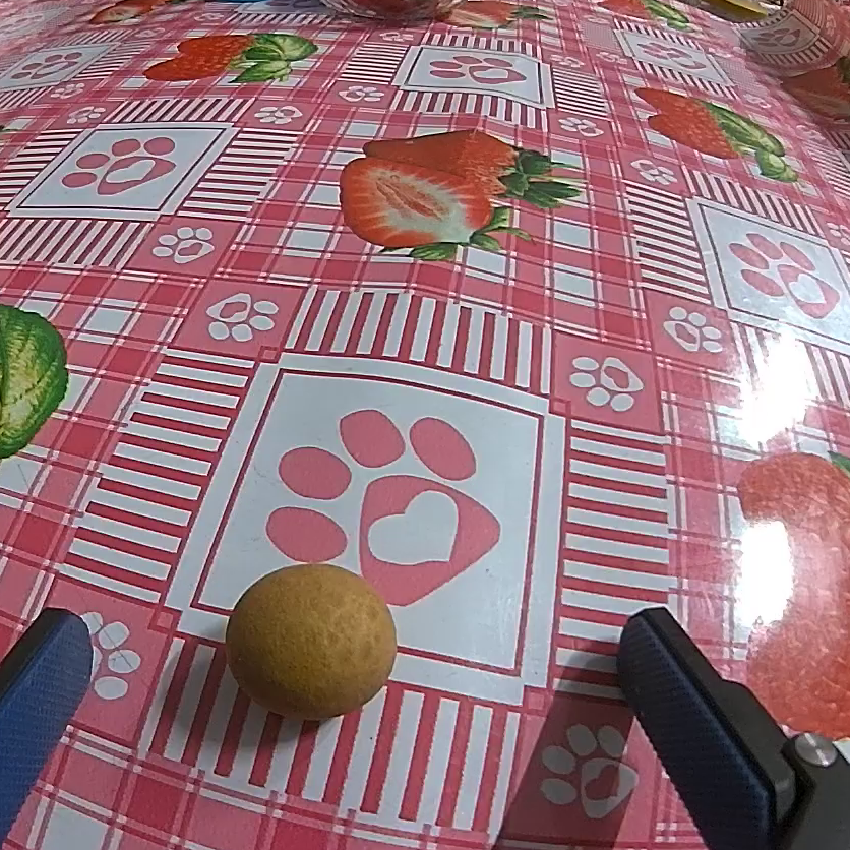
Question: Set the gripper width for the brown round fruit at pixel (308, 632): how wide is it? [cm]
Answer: Around 2.7 cm, I'd say.

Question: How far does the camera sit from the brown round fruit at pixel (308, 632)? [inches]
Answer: Around 3.6 in.

